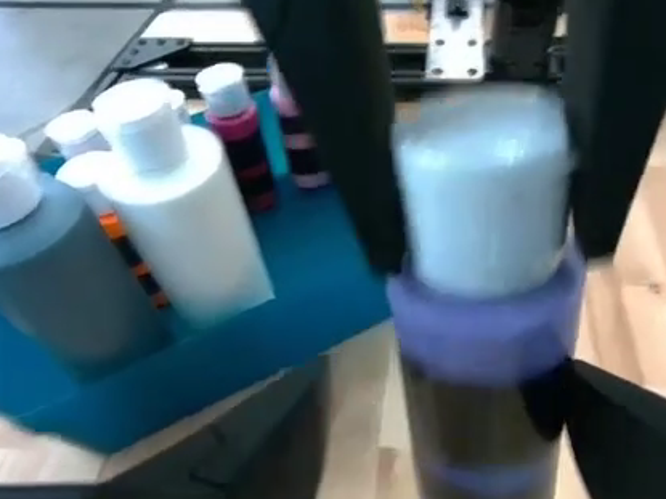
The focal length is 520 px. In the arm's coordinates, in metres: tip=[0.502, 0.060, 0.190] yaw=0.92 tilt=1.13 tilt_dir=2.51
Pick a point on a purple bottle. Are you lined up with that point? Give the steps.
Purple bottle: at (488, 315)
Going straight down, the gripper lands at: (447, 379)
Error right in the picture ≈ 0.004 m
Error up in the picture ≈ -0.015 m (as if seen from straight overhead; perspective puts the point's pixel above the landing spot)
Picture right, in the arm's axes = (cos(yaw), sin(yaw)) = (cos(0.92), sin(0.92)) = (0.606, 0.796)
Picture up, in the arm's axes = (-sin(yaw), cos(yaw)) = (-0.796, 0.606)
Move = error right × picture right + error up × picture up = 0.004 × (0.606, 0.796) + (-0.015) × (-0.796, 0.606) = (0.014, -0.006) m
Goal = tip + move = (0.502, 0.060) + (0.014, -0.006) = (0.516, 0.054) m
Length of the move = √(0.014² + (-0.006)²) = 0.015 m
Lined up (within 0.02 m)? 0.015 < 0.02, so yes
